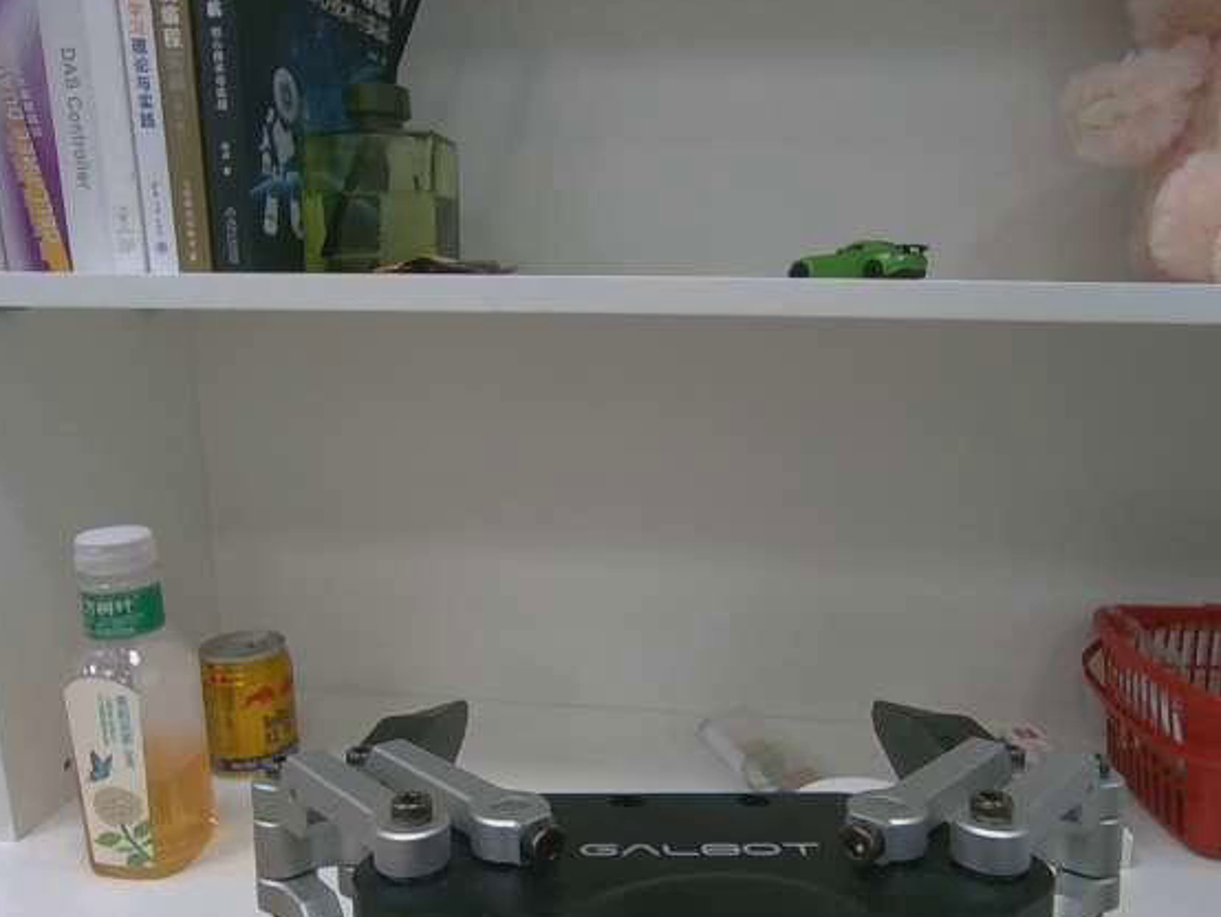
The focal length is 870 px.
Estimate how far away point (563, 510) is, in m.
0.704
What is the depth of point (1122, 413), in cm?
64.3
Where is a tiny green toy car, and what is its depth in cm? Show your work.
Pixel: (862, 261)
Endpoints: (796, 260), (928, 260)
Size in pixels = 928 − 796 = 132 px
Actual size ≈ 7.6 cm
Distance = focal length × actual size ÷ size in pixels = 870 × 7.6 ÷ 132 = 50.1 cm
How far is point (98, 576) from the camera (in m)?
0.477
